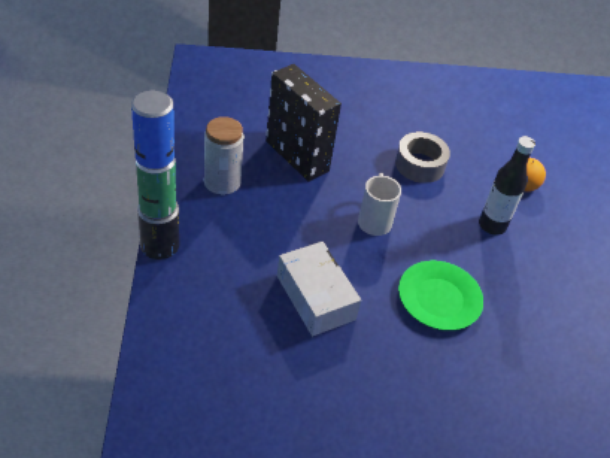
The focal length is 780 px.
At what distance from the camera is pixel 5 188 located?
265.3 centimetres

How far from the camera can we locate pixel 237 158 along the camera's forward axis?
1.538 metres

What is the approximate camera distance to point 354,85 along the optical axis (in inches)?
74.18

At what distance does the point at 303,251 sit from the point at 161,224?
0.263 m

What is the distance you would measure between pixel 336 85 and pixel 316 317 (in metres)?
0.725

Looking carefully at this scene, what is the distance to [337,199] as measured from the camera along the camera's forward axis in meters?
1.627

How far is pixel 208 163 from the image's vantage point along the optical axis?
5.071 feet

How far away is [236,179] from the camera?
62.25 inches

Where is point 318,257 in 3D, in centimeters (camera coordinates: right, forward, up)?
(2.5, 143.8, -5.2)

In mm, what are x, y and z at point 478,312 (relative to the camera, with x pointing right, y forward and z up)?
(319, 1452, -154)

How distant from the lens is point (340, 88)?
1.871 m

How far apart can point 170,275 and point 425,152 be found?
2.120 ft

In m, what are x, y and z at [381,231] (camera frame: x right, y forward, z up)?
(0.152, 1.564, -0.006)

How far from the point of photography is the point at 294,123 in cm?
159.3

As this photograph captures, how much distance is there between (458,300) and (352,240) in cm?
23.6

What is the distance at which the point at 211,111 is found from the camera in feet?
5.806
